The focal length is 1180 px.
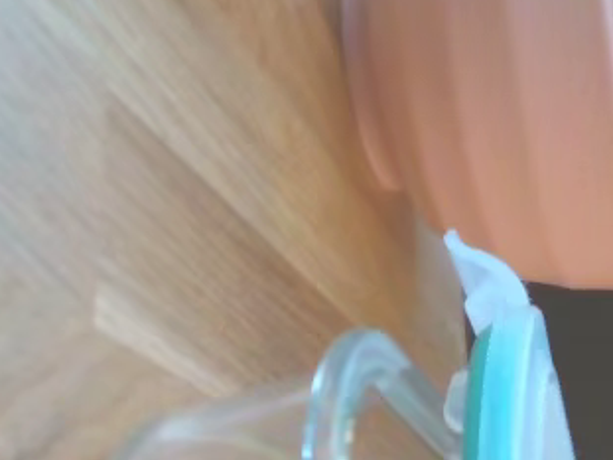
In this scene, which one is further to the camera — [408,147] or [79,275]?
[408,147]

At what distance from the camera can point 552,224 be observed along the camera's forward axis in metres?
0.401

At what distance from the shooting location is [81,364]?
0.717ft

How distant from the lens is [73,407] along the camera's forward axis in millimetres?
214

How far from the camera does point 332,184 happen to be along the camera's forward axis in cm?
39.7

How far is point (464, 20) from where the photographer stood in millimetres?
381

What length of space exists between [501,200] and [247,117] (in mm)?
114

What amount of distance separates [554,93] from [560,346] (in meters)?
0.225

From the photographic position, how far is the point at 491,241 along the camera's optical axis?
42.4 cm

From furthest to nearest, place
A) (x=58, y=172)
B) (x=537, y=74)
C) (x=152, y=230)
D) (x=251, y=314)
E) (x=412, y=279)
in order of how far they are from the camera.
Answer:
(x=412, y=279) → (x=537, y=74) → (x=251, y=314) → (x=152, y=230) → (x=58, y=172)

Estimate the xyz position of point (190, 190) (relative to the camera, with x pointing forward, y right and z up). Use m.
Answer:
(0.280, -0.028, 0.009)

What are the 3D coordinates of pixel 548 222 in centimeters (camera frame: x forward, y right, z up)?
(40.1, 8.0, 0.3)

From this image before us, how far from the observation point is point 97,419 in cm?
22.1

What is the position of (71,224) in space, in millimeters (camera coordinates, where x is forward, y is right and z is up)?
(222, -45, 1)

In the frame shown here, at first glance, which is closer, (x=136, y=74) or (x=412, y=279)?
(x=136, y=74)

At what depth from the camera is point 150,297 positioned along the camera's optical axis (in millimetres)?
250

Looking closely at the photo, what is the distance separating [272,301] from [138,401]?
0.091m

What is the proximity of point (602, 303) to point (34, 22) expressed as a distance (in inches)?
15.95

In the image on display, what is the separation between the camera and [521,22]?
0.368 meters

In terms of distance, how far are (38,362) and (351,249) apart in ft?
0.698

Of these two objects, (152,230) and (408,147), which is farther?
(408,147)

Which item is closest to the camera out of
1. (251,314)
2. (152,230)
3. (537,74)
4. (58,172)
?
(58,172)

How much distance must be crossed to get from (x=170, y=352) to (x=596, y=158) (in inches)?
6.89
